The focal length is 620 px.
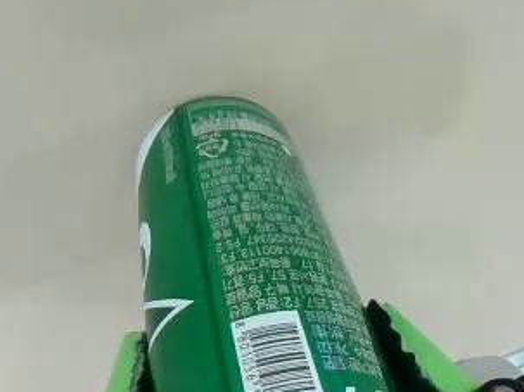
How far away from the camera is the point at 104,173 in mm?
209

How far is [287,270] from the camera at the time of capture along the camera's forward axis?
0.408 feet

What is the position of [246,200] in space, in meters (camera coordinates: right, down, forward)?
(-0.003, 0.001, 0.141)

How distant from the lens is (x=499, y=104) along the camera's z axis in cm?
21.5

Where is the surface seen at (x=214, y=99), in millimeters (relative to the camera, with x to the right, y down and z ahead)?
(-14, -30, 190)

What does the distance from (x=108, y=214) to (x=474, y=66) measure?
13.9 centimetres

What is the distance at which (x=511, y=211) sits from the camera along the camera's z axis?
0.816 ft

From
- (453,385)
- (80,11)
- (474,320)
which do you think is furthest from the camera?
(474,320)

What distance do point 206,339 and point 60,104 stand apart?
0.361 ft

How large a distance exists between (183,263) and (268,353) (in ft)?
0.10

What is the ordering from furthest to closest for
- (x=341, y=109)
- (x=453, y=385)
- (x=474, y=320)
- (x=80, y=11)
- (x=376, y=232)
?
(x=474, y=320) > (x=376, y=232) > (x=341, y=109) > (x=80, y=11) > (x=453, y=385)

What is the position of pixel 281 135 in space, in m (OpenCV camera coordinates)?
(0.005, -0.017, 0.177)

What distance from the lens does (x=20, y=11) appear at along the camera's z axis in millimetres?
169

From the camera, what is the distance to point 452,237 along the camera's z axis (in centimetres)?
25.2

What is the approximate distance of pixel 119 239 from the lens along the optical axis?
8.93 inches

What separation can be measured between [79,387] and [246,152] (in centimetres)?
17.7

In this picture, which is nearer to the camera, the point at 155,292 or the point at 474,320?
the point at 155,292

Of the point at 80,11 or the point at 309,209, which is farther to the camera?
the point at 80,11

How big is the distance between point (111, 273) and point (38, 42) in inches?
3.85

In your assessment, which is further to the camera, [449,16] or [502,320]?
[502,320]

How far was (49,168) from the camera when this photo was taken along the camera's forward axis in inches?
8.03

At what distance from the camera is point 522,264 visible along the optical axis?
271 millimetres

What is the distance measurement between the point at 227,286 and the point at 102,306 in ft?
0.46
